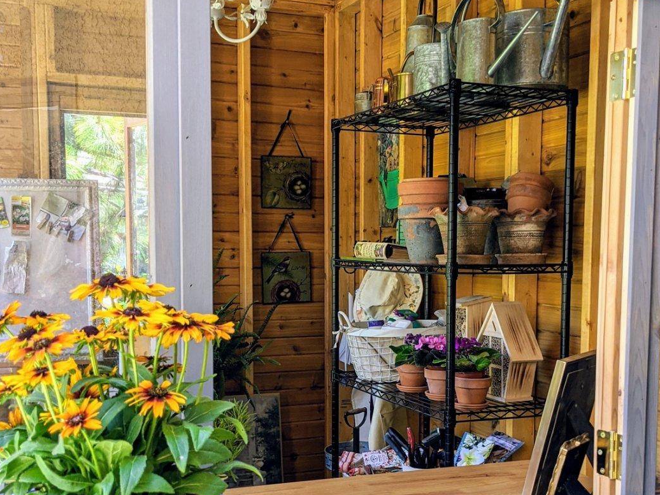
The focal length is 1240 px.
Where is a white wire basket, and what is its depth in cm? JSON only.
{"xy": [376, 348], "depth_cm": 346.1}
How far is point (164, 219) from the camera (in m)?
1.626
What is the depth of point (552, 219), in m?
2.982
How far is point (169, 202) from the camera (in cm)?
162.5
